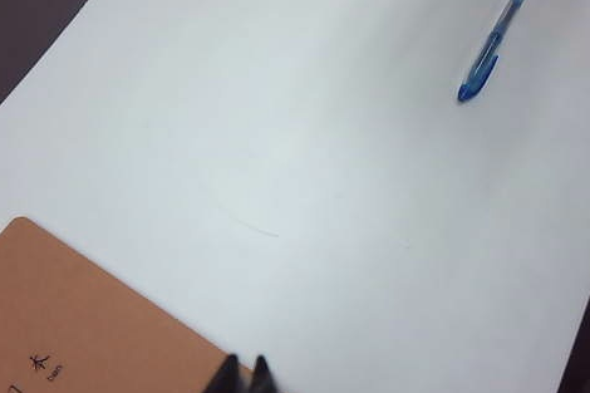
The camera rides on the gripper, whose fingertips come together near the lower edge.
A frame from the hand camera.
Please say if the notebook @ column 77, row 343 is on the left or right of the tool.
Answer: Confirmed: left.
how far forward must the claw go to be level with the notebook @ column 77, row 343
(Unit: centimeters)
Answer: 19.3 cm in the pointing direction.
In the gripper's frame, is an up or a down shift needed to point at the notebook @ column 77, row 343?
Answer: Go down.
